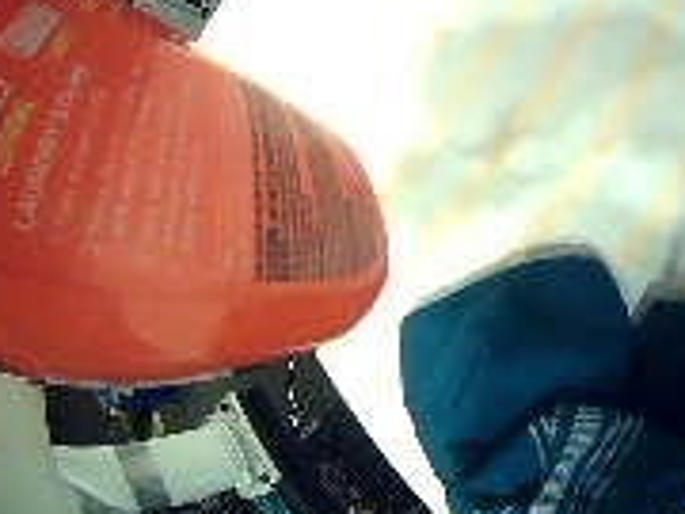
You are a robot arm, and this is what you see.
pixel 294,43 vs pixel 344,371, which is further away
pixel 294,43

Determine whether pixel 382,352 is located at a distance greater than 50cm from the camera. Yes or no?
no

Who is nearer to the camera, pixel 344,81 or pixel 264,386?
pixel 344,81

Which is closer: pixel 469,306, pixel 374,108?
pixel 469,306

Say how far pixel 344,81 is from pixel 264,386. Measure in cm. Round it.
44cm

